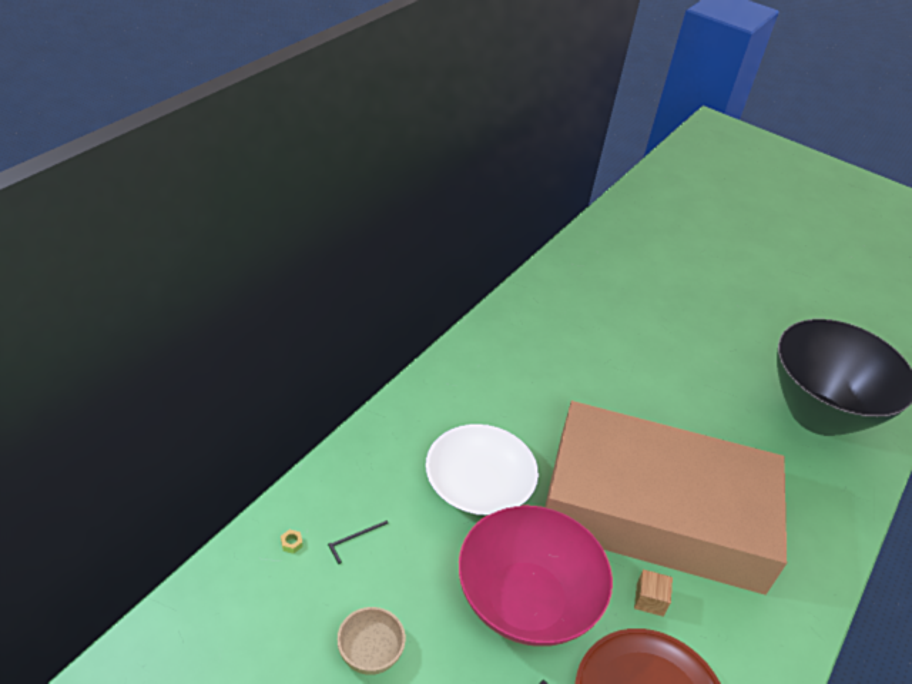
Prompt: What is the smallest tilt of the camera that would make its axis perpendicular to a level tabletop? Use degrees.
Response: 47

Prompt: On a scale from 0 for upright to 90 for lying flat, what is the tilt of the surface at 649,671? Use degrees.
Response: 90

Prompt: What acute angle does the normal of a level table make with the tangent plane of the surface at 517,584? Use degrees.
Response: 90

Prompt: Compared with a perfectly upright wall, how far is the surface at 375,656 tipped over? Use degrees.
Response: 90

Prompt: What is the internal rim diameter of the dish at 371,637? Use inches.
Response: 2

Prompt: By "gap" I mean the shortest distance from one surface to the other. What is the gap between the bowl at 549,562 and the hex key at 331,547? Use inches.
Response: 4

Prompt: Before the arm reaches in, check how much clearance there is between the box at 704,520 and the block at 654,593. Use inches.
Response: 1

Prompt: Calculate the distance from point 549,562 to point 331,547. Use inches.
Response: 9

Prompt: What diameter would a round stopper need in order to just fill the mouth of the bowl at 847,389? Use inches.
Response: 6

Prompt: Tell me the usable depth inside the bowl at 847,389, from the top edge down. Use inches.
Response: 3

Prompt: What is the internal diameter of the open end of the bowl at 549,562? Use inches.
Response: 6

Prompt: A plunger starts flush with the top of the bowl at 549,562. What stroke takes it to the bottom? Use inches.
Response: 2

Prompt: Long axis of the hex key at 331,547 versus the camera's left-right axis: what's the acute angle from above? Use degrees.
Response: 30

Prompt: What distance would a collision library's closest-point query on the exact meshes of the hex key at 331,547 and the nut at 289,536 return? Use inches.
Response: 1

